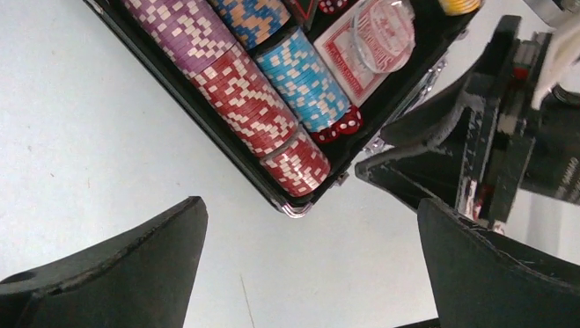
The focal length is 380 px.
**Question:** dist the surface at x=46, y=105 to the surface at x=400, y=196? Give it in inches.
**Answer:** 8.7

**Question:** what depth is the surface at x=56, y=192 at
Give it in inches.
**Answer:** 9.3

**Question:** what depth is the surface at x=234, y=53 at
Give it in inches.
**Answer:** 9.1

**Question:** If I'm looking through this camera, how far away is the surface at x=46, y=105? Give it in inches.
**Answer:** 9.0

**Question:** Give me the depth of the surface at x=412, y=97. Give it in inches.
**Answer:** 14.3

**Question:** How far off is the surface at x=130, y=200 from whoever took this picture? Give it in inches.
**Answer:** 10.1

